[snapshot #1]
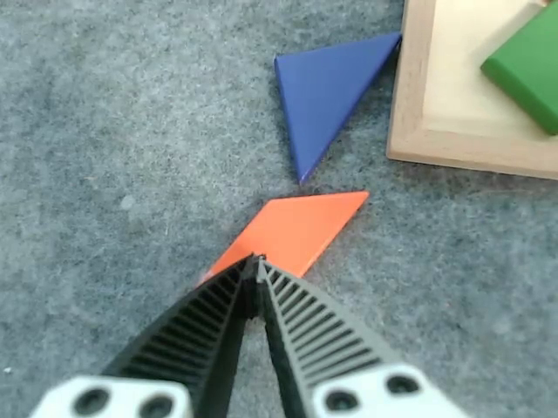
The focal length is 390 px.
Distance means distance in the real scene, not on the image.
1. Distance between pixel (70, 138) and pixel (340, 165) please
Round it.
about 0.11 m
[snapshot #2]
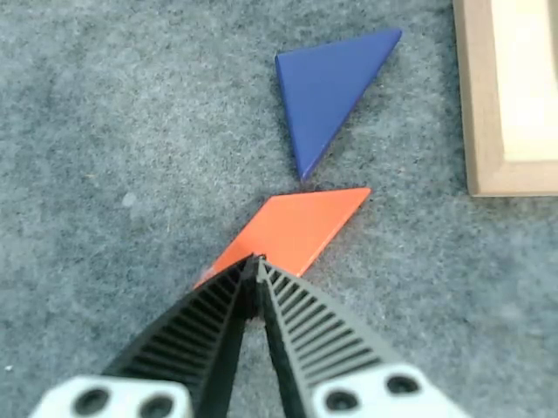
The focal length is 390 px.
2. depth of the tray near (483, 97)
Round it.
about 0.14 m
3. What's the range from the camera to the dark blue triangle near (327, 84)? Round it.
about 0.14 m
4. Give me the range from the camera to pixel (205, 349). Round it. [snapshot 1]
about 0.09 m
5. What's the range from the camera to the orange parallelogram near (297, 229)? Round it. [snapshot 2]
about 0.13 m
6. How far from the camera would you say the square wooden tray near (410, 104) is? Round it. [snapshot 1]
about 0.14 m
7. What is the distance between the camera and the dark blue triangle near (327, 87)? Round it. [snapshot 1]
about 0.14 m
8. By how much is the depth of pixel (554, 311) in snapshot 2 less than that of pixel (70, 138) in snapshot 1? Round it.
0.03 m
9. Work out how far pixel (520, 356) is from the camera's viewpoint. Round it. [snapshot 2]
about 0.13 m
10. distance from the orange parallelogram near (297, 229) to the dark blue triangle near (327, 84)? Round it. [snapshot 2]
about 0.05 m
